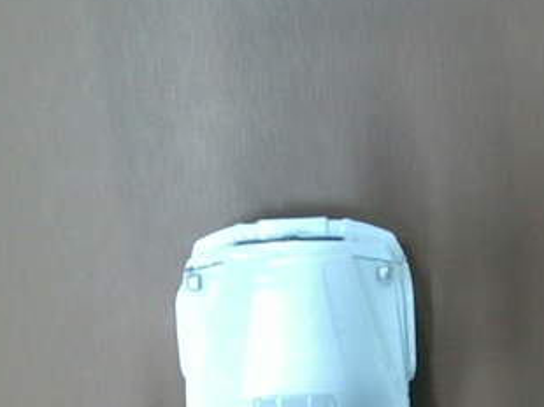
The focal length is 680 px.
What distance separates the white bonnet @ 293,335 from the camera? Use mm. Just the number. 138
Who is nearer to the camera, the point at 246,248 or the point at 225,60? point at 246,248
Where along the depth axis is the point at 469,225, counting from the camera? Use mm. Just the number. 160
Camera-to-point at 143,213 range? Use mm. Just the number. 172
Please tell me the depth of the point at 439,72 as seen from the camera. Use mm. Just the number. 160
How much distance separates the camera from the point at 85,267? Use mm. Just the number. 175
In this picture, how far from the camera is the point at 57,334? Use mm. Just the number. 176
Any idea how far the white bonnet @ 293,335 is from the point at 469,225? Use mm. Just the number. 53
